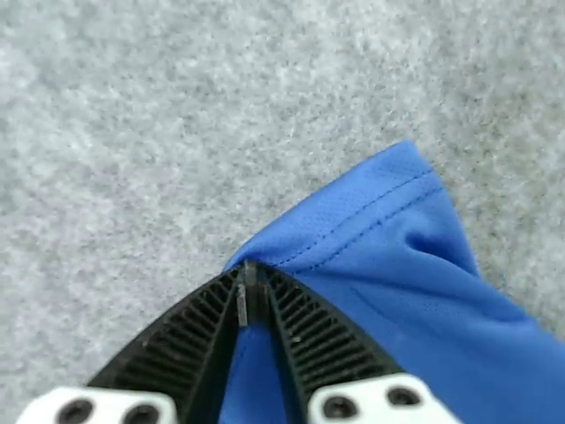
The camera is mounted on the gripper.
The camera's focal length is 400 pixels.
**Question:** The surface at x=460, y=185 or the surface at x=343, y=399: which one is farther away from the camera?
**Answer:** The surface at x=460, y=185

**Question:** Along the viewing direction, how far away is the surface at x=210, y=294? (Unit: centimeters) No need to be exact.
**Answer:** 11 cm

**Question:** Give me the depth of the surface at x=169, y=56. (Unit: centimeters) No need to be exact.
**Answer:** 11 cm

